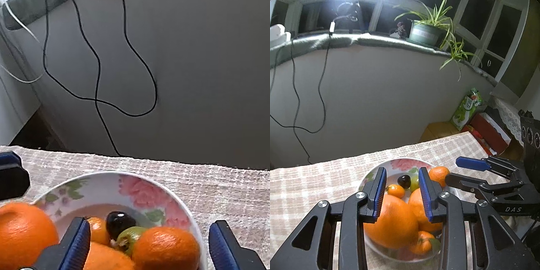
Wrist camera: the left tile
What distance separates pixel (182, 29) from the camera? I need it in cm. 43.2
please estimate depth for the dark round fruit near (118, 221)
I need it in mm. 188
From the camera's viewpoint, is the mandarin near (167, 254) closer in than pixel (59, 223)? yes
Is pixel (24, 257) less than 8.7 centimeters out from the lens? no
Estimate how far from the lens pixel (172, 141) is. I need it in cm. 64.6
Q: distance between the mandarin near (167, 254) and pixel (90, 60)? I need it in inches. 19.3
